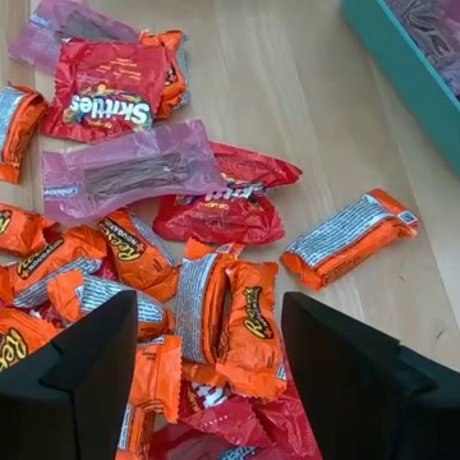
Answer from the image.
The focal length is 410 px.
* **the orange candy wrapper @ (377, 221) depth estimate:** 23 centimetres.
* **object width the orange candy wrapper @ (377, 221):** 3 centimetres.
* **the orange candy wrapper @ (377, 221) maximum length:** 8 centimetres.
